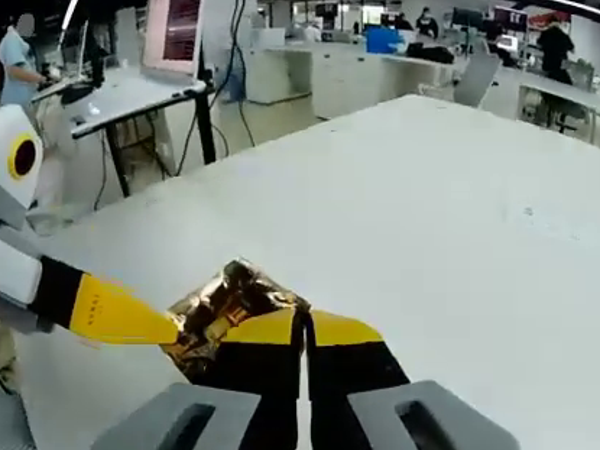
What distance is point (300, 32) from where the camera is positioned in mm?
3682

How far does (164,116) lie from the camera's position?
5.821 feet

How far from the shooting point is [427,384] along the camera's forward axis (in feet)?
0.203

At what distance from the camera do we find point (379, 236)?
350mm

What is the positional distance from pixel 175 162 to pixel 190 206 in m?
1.677

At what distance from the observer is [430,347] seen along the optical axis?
22.5 cm

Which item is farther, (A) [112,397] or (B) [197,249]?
(B) [197,249]

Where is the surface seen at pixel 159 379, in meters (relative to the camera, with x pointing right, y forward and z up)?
(-0.110, 0.205, -0.128)

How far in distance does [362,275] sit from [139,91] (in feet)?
1.804

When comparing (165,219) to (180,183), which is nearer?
(165,219)

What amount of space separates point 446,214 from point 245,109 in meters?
3.529

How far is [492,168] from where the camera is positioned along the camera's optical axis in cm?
48.2

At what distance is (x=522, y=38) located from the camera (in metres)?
3.111

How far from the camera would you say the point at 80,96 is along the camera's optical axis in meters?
0.558

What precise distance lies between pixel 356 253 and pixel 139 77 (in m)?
0.729

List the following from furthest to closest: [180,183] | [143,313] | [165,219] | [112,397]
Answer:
[180,183]
[165,219]
[112,397]
[143,313]

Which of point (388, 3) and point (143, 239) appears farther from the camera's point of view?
point (388, 3)

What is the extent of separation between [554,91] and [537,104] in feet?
3.860

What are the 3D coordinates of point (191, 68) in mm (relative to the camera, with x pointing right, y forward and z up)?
(-202, 483, 280)

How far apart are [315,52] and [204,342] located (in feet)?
9.802

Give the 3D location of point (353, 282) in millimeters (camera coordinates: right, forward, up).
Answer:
(52, 294, -57)

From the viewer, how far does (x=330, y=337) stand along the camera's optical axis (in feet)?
0.291

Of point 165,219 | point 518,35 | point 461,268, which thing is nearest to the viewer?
point 461,268
